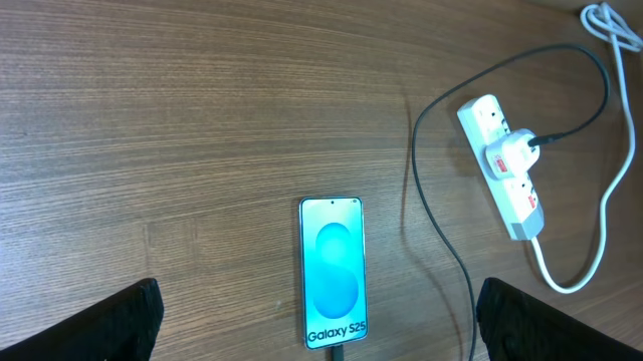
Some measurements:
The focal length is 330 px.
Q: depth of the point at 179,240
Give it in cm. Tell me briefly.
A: The depth of the point at 179,240 is 27.7 cm.
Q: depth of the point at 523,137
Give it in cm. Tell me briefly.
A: The depth of the point at 523,137 is 39.9 cm.
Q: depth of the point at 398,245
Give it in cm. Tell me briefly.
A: The depth of the point at 398,245 is 37.5 cm.
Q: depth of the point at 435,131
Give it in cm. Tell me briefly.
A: The depth of the point at 435,131 is 41.7 cm.
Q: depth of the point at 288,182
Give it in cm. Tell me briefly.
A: The depth of the point at 288,182 is 32.5 cm.
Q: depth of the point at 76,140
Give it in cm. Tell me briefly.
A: The depth of the point at 76,140 is 25.2 cm.
